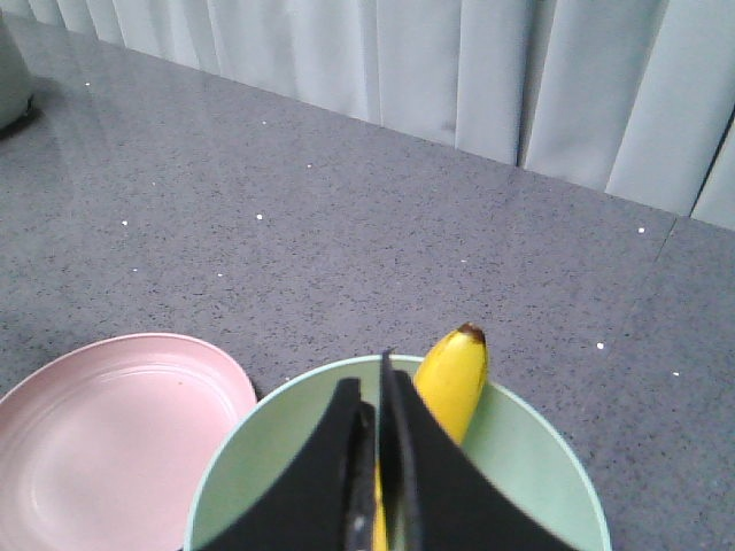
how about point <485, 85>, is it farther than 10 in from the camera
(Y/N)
Y.
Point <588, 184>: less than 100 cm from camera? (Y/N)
Y.
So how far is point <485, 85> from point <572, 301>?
28.3 cm.
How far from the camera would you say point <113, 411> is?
43.5 cm.
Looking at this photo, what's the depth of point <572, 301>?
52.6 cm.
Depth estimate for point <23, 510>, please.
37.4 cm.
